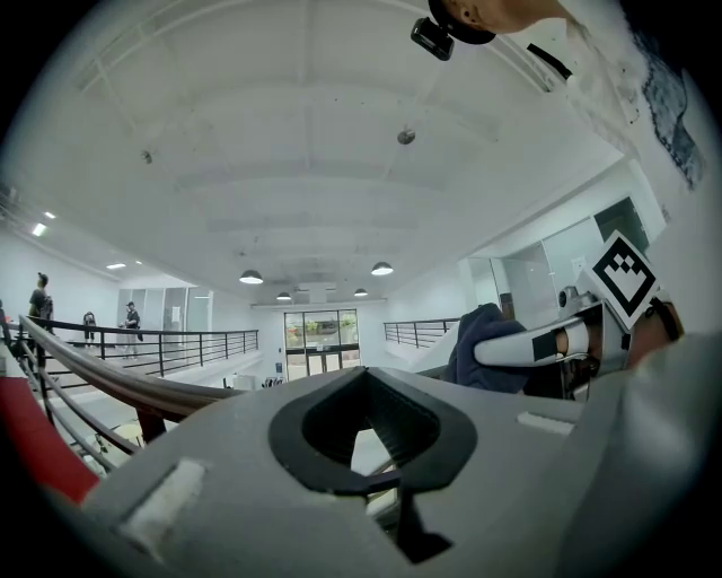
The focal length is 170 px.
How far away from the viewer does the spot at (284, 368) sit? 671.4 cm
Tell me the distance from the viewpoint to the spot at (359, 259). 576.2 cm
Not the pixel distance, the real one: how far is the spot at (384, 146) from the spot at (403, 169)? 63.1 cm
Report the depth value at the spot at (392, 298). 735.5 cm
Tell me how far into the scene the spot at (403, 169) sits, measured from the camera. 272.0 cm
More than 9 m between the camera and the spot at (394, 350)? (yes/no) no
